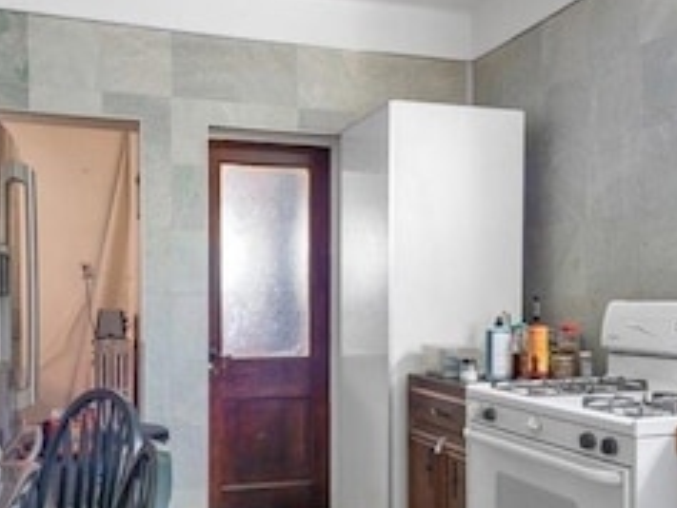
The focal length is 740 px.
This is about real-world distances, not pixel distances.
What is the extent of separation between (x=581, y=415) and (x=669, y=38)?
57.8 inches

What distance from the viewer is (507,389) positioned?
2391 millimetres

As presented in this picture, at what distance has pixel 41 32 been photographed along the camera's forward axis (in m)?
3.20

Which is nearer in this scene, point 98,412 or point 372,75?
point 98,412

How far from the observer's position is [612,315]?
2.67 metres

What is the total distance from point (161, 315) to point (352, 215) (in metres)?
1.01

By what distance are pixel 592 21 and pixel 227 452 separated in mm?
2641

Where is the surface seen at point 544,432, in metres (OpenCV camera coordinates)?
(0.57, 0.50, 2.05)

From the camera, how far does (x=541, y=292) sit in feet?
11.0

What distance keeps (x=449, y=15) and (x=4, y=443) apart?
295cm

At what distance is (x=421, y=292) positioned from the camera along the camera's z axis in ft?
10.2

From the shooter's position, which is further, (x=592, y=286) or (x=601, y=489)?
(x=592, y=286)

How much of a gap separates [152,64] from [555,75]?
70.8 inches

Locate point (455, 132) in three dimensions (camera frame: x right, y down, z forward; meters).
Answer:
(0.49, -0.51, 3.17)

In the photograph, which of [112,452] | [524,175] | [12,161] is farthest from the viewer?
[524,175]

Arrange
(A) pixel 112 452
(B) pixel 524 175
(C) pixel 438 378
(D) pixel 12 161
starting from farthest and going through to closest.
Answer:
(B) pixel 524 175
(C) pixel 438 378
(D) pixel 12 161
(A) pixel 112 452

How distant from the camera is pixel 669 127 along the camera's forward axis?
8.61 feet

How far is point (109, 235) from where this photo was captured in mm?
2757

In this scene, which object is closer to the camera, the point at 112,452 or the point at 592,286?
the point at 112,452

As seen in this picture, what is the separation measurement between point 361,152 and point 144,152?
3.26 feet

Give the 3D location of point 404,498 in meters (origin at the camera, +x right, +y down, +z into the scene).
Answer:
(0.27, 1.04, 3.09)

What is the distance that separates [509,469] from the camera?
7.24 ft

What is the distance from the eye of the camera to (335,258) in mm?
3817
